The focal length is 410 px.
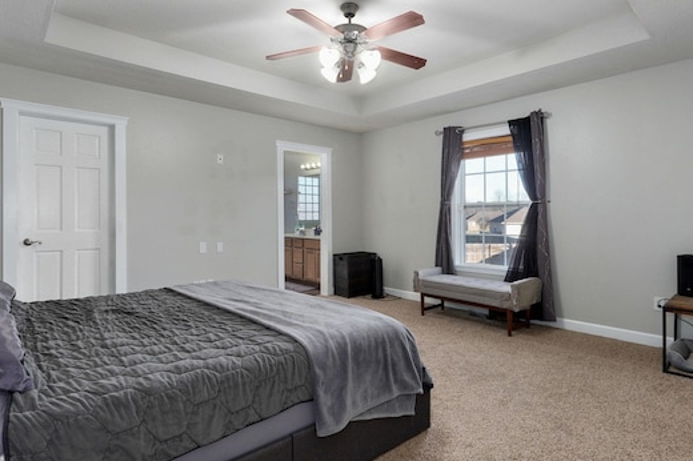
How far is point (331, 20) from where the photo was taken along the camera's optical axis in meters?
3.18

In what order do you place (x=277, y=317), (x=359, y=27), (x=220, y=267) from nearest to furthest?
(x=277, y=317), (x=359, y=27), (x=220, y=267)

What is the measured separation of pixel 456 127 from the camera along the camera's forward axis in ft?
16.4

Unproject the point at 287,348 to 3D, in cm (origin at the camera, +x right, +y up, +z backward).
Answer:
(-25, -49, -176)

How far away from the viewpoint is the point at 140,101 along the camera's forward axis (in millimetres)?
4172

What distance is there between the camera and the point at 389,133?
5.90 metres

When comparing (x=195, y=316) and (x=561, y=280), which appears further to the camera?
(x=561, y=280)

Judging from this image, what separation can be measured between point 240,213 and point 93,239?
5.02 feet

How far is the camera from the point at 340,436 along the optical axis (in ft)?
6.13

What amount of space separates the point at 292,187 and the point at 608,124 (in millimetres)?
5660

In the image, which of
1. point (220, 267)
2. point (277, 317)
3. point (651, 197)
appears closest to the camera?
point (277, 317)

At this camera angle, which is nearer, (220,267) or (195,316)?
(195,316)

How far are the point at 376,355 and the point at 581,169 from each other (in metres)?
3.21

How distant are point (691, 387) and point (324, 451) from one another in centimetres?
262

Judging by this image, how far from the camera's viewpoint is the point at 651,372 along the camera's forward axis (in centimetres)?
309

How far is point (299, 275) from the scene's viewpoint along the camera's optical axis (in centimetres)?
723

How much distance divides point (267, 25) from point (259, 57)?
0.71 m

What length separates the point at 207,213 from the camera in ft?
15.4

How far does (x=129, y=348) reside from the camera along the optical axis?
5.77 feet

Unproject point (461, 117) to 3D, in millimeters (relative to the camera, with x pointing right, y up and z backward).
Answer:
(1415, 1388, -5010)

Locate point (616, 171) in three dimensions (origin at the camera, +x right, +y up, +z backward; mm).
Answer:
(2524, 559, -3828)

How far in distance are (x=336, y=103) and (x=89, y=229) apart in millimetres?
3014

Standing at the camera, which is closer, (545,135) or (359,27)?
(359,27)
